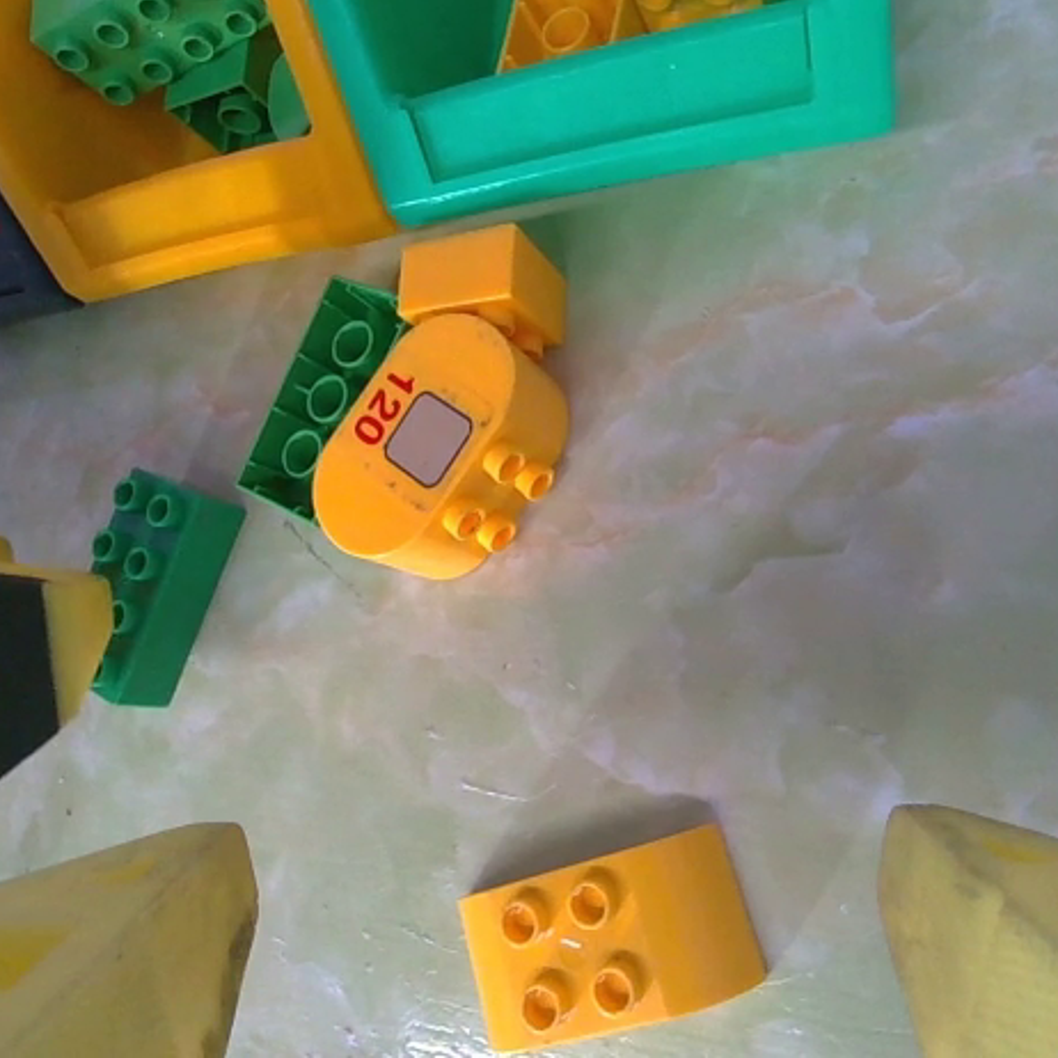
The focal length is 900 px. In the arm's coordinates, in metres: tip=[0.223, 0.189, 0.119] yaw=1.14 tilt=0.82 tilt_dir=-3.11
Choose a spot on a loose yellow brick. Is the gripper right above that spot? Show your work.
Loose yellow brick: at (608, 940)
Where the gripper would land: (790, 810)
Gap right in the picture ≈ -0.034 m
Gap up in the picture ≈ -0.024 m
Picture right, in the arm's axes = (cos(yaw), sin(yaw)) = (cos(1.14), sin(1.14)) = (0.418, 0.909)
Picture up, in the arm's axes = (-sin(yaw), cos(yaw)) = (-0.909, 0.418)
Move = gap right × picture right + gap up × picture up = -0.034 × (0.418, 0.909) + (-0.024) × (-0.909, 0.418) = (0.008, -0.041) m
Target = tip + move = (0.223, 0.189) + (0.008, -0.041) = (0.231, 0.148) m
Distance to move = √(0.008² + (-0.041)²) = 0.042 m
Lined up (within 0.02 m)? 0.042 ≥ 0.02, so no
